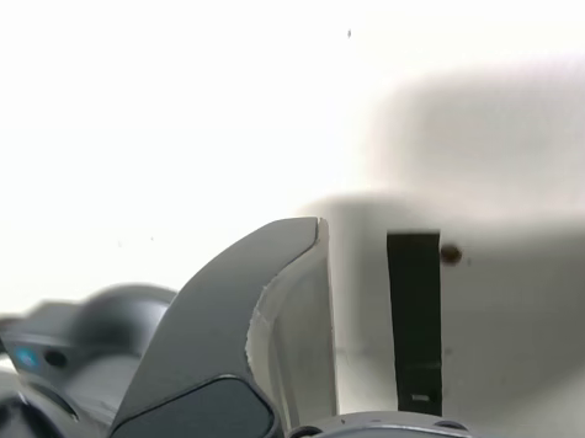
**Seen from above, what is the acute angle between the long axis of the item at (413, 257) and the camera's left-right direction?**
About 81 degrees.

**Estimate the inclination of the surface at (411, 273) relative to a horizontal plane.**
About 0 degrees.

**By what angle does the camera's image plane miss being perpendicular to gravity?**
About 26 degrees.

